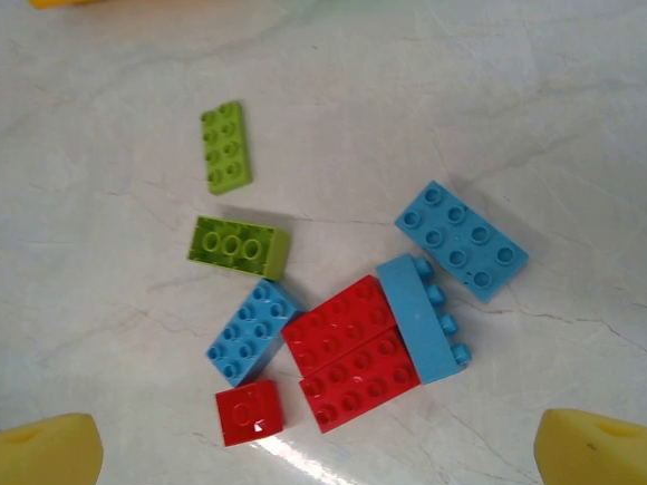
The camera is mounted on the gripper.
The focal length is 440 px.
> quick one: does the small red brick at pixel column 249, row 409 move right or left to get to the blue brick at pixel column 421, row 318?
right
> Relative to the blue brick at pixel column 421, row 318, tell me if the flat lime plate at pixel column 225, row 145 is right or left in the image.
left
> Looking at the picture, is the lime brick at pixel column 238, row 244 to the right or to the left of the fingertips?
left
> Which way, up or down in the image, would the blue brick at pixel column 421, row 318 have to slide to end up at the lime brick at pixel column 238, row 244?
up
